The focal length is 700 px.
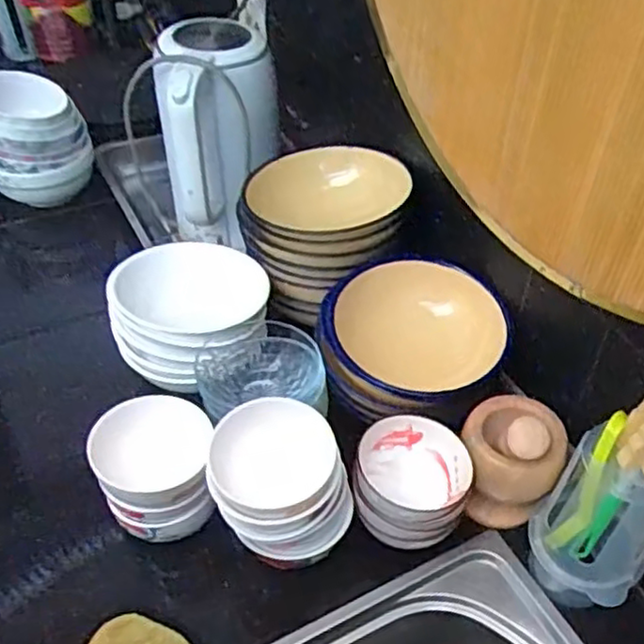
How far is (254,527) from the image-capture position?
57.9cm

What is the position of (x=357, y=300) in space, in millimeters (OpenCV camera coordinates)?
(43, -21, 785)

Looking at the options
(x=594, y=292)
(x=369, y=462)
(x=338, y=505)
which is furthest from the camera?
(x=369, y=462)

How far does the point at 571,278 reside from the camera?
0.459m

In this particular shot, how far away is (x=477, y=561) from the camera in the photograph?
663 millimetres

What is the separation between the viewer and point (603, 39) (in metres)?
0.380

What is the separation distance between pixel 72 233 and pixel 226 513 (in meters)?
0.667

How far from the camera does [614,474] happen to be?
0.535 m

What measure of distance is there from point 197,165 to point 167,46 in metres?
0.131

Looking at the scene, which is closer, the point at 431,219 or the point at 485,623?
the point at 485,623

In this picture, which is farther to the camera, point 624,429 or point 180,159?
point 180,159

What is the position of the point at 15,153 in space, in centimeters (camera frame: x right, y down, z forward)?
(-39.4, -21.2, 100.5)

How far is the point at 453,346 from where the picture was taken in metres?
0.738

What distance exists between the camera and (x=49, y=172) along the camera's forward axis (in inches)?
40.45

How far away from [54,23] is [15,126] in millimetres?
380

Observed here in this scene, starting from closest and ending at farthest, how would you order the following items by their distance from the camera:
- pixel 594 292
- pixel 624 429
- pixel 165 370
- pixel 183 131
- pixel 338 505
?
pixel 594 292 < pixel 624 429 < pixel 338 505 < pixel 165 370 < pixel 183 131

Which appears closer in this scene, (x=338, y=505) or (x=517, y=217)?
(x=517, y=217)

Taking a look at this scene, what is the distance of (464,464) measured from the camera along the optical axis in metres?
0.657

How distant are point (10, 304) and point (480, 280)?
0.773m

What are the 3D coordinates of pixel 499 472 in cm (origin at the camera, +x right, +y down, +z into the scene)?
(16.9, 14.3, 63.3)

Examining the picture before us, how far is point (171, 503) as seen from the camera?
0.630m

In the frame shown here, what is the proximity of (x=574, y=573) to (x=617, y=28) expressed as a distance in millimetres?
447

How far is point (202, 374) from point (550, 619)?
1.416 feet
